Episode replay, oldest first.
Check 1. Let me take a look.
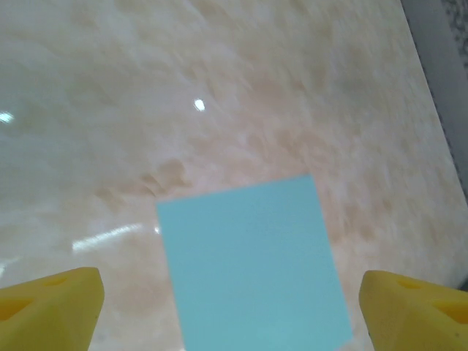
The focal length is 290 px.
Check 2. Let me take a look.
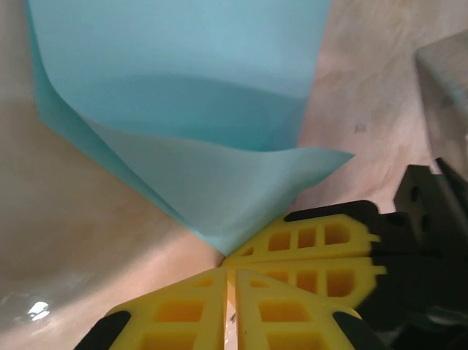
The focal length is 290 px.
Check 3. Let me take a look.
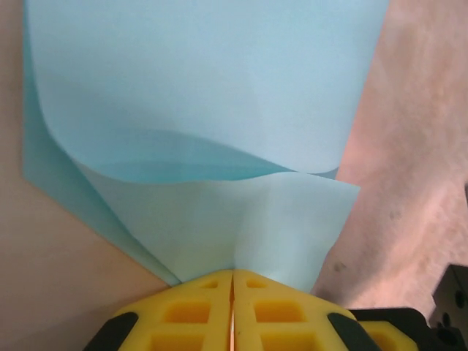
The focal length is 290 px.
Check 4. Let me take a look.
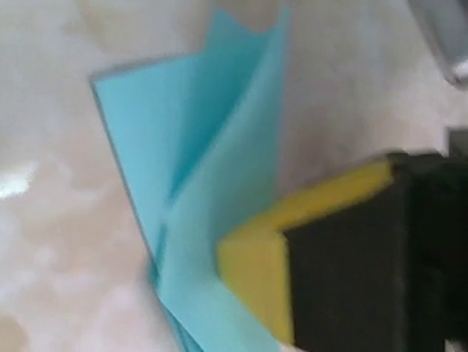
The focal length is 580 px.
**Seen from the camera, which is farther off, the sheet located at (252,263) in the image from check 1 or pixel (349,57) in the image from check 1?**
Pixel (349,57) in the image from check 1 is more distant.

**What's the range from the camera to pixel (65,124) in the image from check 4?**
Estimated at 16.3 centimeters.

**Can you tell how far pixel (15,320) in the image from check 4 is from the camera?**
I'd say 14.9 centimeters.

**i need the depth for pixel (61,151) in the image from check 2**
Roughly 7.2 centimeters.

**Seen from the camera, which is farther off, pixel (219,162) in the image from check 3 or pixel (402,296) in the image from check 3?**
Pixel (402,296) in the image from check 3, I'd say.

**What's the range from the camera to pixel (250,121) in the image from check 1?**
Roughly 31.0 centimeters from the viewpoint.

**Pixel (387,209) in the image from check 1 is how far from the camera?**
41.5 centimeters or so.

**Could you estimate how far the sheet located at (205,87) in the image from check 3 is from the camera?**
About 7.0 centimeters from the camera.

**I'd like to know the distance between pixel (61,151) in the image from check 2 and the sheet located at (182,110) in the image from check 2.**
About 3.6 centimeters.

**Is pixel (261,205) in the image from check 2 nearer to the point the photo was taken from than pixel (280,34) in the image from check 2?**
no

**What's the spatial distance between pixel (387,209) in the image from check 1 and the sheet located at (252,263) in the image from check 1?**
About 25.1 centimeters.

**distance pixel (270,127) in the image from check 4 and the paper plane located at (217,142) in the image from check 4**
Approximately 2.9 centimeters.

